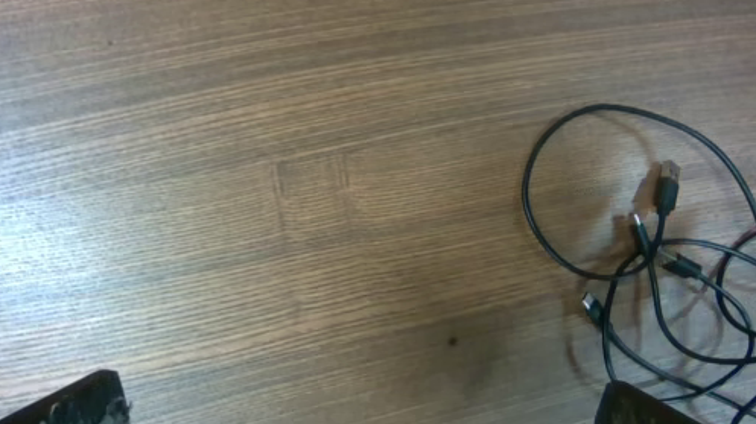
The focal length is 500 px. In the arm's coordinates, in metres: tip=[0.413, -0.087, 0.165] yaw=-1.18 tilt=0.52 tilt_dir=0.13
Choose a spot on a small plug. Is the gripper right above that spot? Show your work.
Small plug: pixel (665, 198)
Going straight down, the gripper lands at: (318, 304)
Offset right in the image ≈ 0.210 m
Offset up in the image ≈ 0.063 m
Image right, in the arm's axes = (cos(yaw), sin(yaw)) = (cos(-1.18), sin(-1.18)) = (0.381, -0.925)
Image up, in the arm's axes = (-sin(yaw), cos(yaw)) = (0.925, 0.381)
Move = offset right × image right + offset up × image up = 0.210 × (0.381, -0.925) + 0.063 × (0.925, 0.381) = (0.138, -0.170) m
Goal = tip + move = (0.413, -0.087) + (0.138, -0.170) = (0.551, -0.257) m
Length of the move = √(0.138² + (-0.170)²) = 0.219 m
Lined up (within 0.02 m)? 0.219 ≥ 0.02, so no
